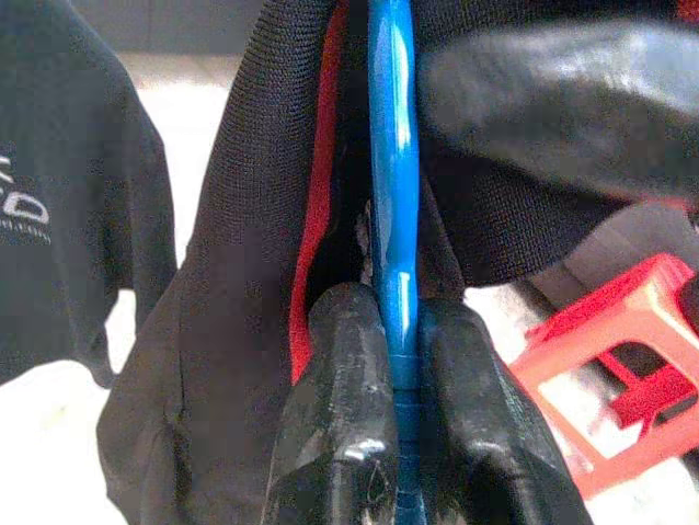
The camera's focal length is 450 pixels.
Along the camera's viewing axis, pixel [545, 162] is 8.8 cm out.
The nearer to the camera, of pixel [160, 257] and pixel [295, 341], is pixel [295, 341].
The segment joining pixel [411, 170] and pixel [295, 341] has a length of 6.0 cm.
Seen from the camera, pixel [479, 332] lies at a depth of 7.5 cm.
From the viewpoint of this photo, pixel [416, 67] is 8.5 cm away.
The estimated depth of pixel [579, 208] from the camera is 9.9 cm.
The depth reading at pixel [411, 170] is 8.2 cm.
